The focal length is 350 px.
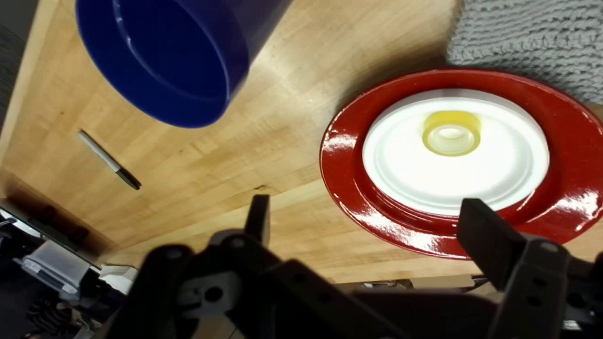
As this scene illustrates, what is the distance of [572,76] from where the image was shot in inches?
9.76

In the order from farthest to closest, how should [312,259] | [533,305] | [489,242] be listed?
[312,259]
[489,242]
[533,305]

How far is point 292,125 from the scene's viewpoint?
384mm

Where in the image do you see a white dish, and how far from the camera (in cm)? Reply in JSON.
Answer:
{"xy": [471, 174], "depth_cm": 32.8}

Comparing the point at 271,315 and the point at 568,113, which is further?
the point at 568,113

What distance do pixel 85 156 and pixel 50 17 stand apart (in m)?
0.286

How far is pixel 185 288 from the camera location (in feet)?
0.313

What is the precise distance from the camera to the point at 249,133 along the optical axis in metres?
0.423

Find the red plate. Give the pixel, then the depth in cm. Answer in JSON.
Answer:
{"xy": [346, 160], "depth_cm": 36.1}

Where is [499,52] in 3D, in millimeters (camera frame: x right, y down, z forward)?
(140, -83, 245)

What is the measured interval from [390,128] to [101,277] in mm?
1101

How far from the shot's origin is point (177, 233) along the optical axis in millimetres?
730

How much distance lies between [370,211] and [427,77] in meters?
0.182

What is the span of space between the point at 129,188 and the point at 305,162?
0.402 m

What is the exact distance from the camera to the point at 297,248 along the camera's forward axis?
589 millimetres

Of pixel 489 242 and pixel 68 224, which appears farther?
pixel 68 224

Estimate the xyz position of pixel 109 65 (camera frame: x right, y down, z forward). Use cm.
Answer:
(-11.4, -6.2, 20.5)

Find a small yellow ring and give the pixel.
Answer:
[451, 118]

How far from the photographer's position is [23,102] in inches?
21.60

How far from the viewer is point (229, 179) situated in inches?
20.21
